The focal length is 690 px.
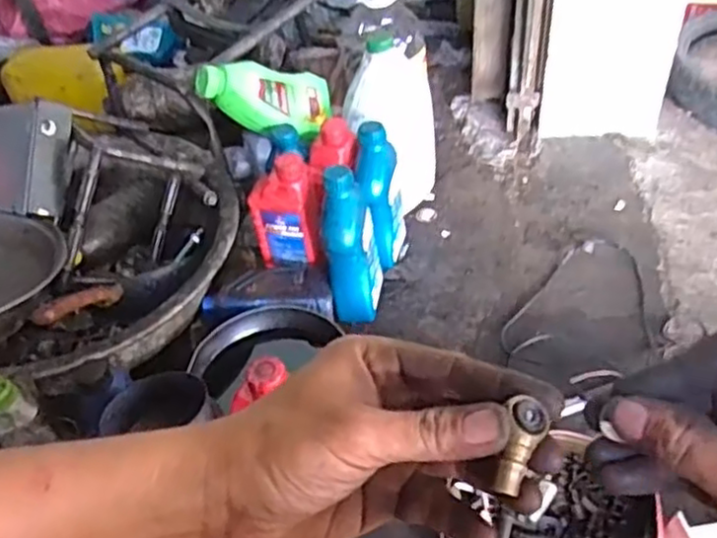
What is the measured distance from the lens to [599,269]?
42.50 inches

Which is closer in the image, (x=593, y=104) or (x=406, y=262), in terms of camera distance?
(x=406, y=262)

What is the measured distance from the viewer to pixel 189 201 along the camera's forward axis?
1.276 meters

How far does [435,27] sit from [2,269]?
114.6 centimetres

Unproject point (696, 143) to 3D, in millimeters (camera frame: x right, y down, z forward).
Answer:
(643, -237, 1329)

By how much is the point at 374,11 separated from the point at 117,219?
1.863 ft

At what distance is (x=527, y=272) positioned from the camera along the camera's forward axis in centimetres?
110.2

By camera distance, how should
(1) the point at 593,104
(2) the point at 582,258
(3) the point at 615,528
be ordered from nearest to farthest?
(3) the point at 615,528, (2) the point at 582,258, (1) the point at 593,104

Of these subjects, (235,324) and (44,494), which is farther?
(235,324)

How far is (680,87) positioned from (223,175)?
3.009ft

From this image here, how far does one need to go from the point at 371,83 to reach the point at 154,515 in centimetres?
93.4

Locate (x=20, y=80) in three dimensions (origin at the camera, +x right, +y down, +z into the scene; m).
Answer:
(-0.707, -0.393, 1.435)

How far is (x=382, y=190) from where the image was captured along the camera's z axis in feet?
3.567

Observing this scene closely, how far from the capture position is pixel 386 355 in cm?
31.8

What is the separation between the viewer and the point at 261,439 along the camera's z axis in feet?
0.943

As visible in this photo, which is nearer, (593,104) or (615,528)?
(615,528)

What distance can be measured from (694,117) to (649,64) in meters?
0.206

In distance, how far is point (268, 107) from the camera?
110.7 cm

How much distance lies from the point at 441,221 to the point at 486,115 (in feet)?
1.109

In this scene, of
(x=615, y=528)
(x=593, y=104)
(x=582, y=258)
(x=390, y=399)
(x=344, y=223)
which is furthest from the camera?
(x=593, y=104)

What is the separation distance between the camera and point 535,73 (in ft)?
4.205

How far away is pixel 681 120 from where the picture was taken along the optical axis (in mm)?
1376

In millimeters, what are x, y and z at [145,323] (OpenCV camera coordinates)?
(-298, 76, 949)
